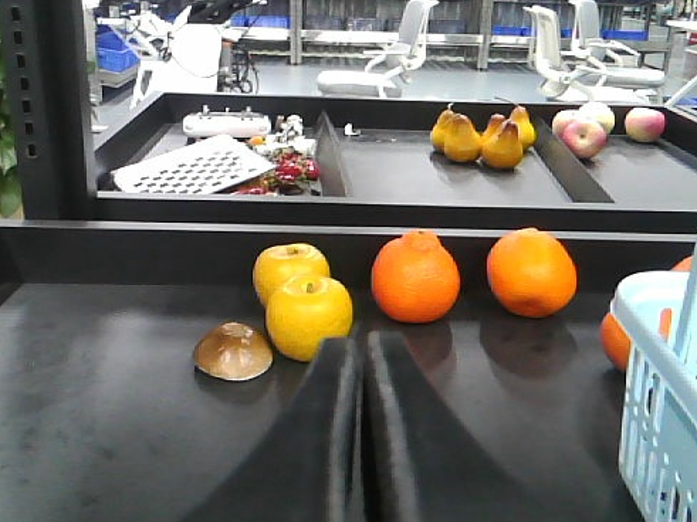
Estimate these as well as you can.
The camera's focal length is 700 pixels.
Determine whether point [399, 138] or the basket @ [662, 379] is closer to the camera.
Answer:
It's the basket @ [662, 379].
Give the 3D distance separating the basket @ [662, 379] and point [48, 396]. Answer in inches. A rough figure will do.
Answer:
It's about 19 inches.
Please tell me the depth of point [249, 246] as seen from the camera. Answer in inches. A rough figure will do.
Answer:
It's 31 inches away.
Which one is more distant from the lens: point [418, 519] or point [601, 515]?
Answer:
That would be point [601, 515].
